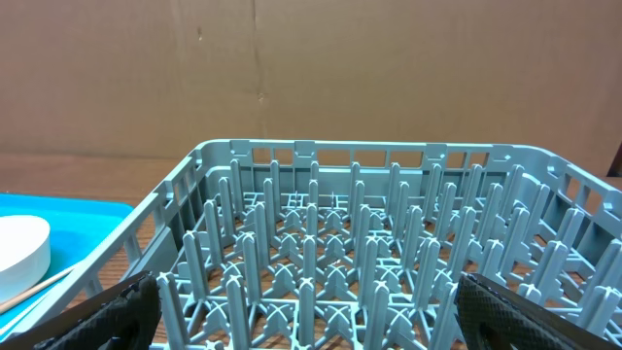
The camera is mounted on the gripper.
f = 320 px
**Question:** Could you tell me how far to the left or right the rack at 369,254 is from the fingers (cm)? Digits only. Count right as positive.
**Answer:** 5

**Question:** For the next grasp on the cup at 20,255, shift left or shift right?
**Answer:** left

**Question:** In the approach direction, what's the distance between the fingertips and the rack at 369,254 (cm)? Digits only.
**Answer:** 14

